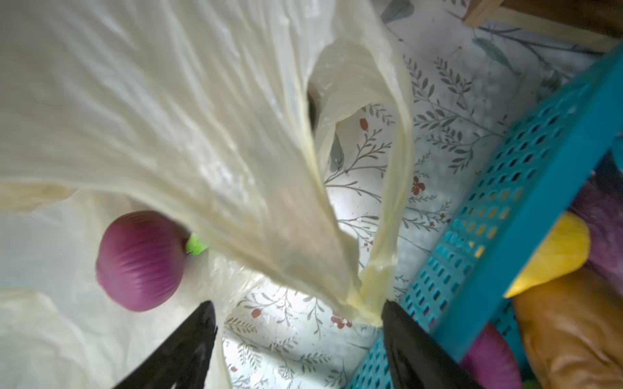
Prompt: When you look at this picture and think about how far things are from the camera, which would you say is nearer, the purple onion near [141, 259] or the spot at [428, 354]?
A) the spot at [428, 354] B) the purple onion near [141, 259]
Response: A)

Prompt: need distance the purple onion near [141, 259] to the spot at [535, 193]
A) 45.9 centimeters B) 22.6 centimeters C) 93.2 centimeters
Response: B)

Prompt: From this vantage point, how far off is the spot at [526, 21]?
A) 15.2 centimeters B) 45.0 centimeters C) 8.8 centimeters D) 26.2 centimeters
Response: A)

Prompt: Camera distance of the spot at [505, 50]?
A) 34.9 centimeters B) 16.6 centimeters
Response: B)

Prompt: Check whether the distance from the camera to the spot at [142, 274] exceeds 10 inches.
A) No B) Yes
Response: A)

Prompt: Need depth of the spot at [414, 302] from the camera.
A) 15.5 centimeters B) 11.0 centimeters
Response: A)

